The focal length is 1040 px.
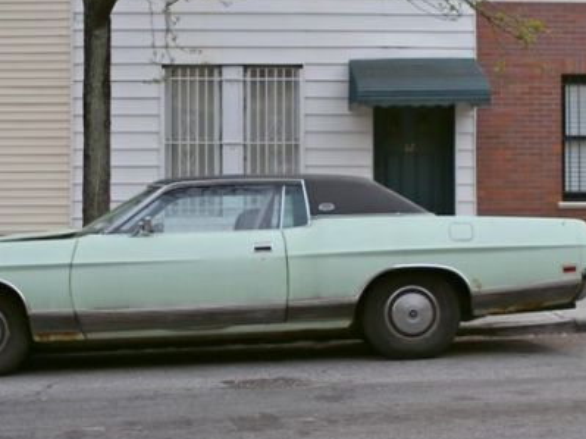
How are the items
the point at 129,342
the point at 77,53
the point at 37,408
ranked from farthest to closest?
1. the point at 77,53
2. the point at 129,342
3. the point at 37,408

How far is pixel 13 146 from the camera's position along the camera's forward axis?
1295 cm

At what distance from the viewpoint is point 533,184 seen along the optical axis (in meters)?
13.6

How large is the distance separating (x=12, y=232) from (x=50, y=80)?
6.52 ft

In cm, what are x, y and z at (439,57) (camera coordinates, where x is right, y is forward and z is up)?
(183, 1320, 202)

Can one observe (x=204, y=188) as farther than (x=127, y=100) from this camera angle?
No

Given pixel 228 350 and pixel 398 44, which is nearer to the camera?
pixel 228 350

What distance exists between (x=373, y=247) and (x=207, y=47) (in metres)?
5.55

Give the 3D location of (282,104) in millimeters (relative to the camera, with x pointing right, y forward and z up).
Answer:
(-131, 13242, 1453)

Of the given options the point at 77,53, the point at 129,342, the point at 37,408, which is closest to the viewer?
the point at 37,408

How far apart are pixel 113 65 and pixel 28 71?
1.08 metres

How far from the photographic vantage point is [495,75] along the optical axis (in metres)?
13.5

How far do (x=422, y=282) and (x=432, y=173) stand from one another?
5193 millimetres

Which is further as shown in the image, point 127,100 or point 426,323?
point 127,100

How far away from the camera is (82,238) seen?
816 cm

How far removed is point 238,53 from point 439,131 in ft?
9.09

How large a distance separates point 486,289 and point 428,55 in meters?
5.35

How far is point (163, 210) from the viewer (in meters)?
8.32

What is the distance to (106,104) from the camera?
10.3 m

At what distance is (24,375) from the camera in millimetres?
8331

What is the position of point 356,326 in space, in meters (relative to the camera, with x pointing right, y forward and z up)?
(0.52, 8.68, -0.89)

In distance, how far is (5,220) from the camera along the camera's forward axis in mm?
12982

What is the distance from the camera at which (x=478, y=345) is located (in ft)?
31.6
